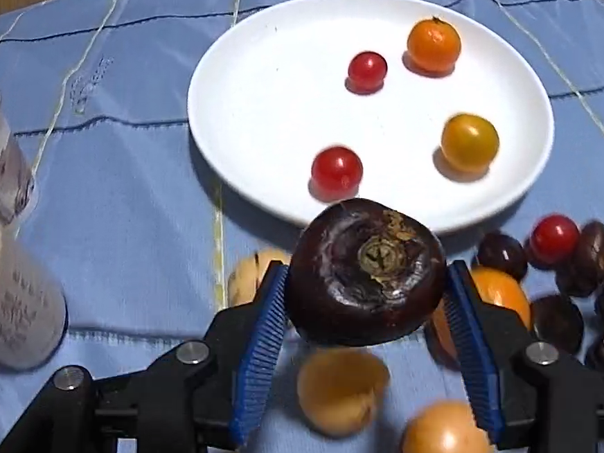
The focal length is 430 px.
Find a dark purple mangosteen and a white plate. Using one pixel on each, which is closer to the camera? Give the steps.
Dark purple mangosteen: at (365, 273), depth ≈ 10.6 cm
White plate: at (247, 104), depth ≈ 30.0 cm
Depths: 10.6 < 30.0
Closer to the camera: dark purple mangosteen
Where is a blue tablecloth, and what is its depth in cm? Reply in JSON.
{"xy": [129, 155], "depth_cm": 26.9}
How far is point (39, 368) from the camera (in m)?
0.166
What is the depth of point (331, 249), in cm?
10.9
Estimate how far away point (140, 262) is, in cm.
22.0
